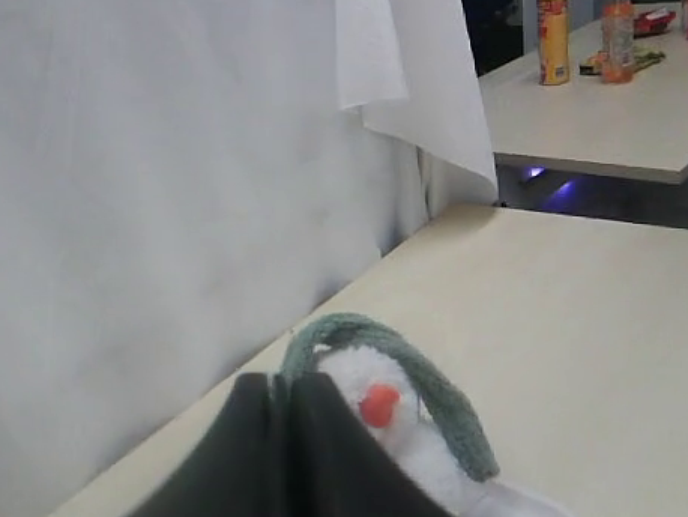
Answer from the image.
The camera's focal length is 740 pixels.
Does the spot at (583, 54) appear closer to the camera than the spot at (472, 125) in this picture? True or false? False.
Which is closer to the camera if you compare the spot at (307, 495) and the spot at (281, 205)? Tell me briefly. The spot at (307, 495), it seems.
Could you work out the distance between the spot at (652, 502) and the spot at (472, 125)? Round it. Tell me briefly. Estimated: 24 in.
